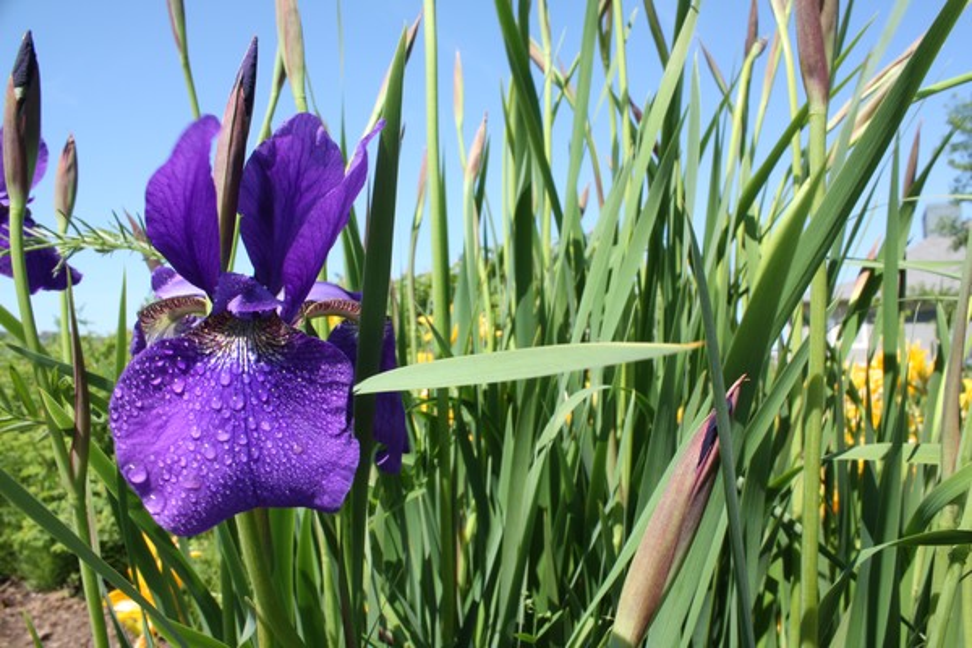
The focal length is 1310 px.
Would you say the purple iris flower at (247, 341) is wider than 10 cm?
Nope
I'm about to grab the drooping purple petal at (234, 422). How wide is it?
~5.8 cm
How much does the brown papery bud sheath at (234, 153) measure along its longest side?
~6.1 cm
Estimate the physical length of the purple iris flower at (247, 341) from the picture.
~10.5 cm
